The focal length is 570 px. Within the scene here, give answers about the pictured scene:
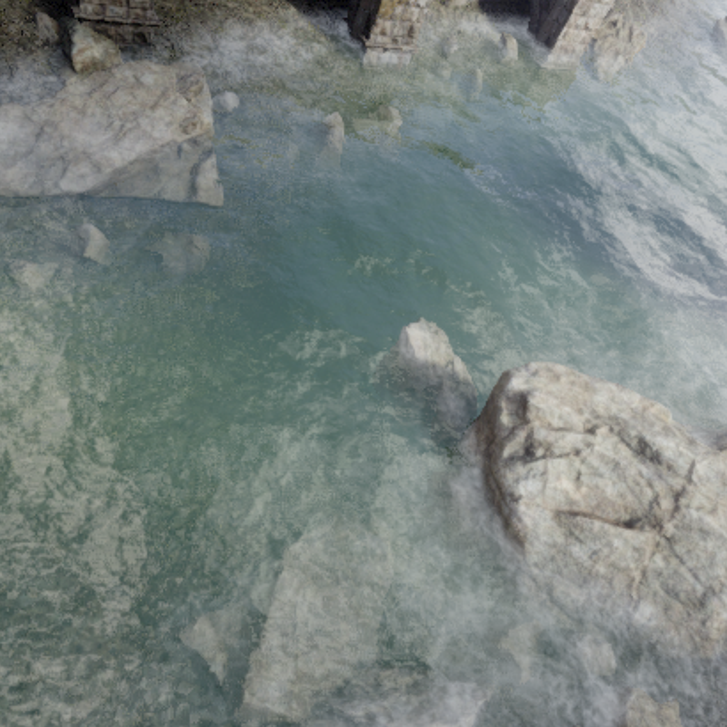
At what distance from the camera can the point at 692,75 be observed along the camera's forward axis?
31360 mm

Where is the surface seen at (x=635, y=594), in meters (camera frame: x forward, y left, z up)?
(10.99, -5.13, -4.46)

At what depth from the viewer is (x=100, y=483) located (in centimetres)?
1074

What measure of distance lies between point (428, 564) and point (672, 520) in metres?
4.66

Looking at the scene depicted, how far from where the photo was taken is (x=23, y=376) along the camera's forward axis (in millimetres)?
11485

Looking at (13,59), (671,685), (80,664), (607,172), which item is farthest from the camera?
(607,172)

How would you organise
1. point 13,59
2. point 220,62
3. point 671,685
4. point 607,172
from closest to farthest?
point 671,685
point 13,59
point 220,62
point 607,172

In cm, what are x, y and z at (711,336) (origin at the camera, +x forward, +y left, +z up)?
(1981, -1123, 77)

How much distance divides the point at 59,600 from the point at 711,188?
92.4ft

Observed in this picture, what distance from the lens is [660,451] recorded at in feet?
36.6

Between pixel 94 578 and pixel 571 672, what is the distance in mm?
9050

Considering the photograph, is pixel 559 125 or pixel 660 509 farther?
pixel 559 125

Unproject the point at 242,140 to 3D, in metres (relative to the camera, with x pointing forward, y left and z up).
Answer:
(17.72, 3.80, 6.72)

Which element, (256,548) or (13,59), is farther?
(13,59)

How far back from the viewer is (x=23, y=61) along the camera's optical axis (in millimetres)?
15655

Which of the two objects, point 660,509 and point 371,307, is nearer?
point 660,509

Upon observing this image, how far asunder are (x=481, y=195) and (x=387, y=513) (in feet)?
42.9

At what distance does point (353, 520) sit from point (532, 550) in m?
3.58

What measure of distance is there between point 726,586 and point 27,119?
18.9m

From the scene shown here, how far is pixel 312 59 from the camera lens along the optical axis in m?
21.1

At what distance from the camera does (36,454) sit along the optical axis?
1065cm

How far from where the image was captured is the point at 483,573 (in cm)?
1196

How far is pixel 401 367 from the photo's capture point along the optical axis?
45.3 ft
